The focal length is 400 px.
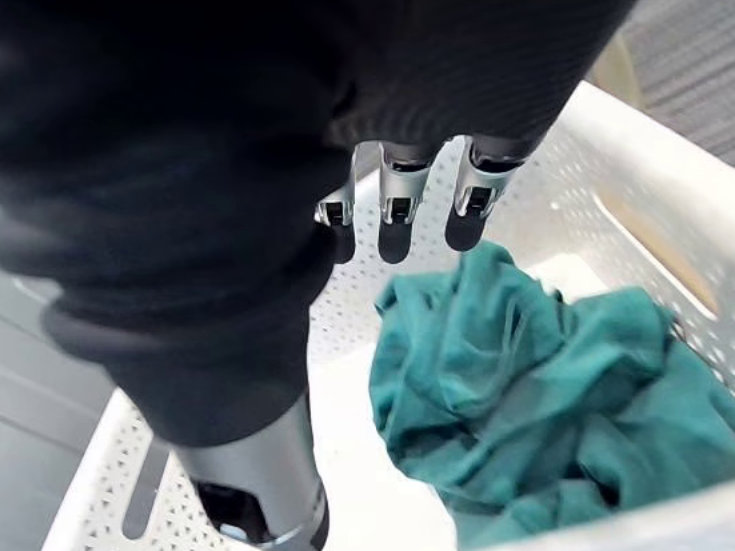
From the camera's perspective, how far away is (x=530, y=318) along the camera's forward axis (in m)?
0.245

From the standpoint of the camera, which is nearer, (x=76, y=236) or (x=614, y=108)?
(x=76, y=236)

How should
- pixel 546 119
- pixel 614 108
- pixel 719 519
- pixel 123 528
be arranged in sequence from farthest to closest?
pixel 123 528 → pixel 614 108 → pixel 719 519 → pixel 546 119

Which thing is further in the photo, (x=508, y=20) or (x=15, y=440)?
(x=15, y=440)

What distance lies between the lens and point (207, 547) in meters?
0.324

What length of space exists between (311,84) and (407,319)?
25.0 cm

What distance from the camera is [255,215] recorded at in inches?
2.11

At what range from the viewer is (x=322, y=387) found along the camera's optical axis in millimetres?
365

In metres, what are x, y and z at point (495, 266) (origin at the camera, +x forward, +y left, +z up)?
(0.273, -0.086, 0.006)

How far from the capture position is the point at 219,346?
0.199 feet

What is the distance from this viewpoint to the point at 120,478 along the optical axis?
304 millimetres

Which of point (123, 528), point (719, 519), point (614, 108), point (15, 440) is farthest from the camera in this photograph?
point (15, 440)

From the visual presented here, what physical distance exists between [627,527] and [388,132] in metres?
0.136

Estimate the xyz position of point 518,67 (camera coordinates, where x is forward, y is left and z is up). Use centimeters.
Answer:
(6.5, -2.4, 3.3)

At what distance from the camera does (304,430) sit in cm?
8.3

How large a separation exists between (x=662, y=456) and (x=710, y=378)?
0.047 meters

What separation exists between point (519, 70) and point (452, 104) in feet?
0.038

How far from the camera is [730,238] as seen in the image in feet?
0.484

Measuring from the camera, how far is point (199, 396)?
65 millimetres

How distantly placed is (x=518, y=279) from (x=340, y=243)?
0.496ft

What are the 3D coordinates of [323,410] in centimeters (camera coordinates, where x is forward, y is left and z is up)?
(34.8, 3.8, -11.7)

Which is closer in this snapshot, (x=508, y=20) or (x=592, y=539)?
(x=508, y=20)

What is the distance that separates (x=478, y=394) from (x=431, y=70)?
0.673 feet
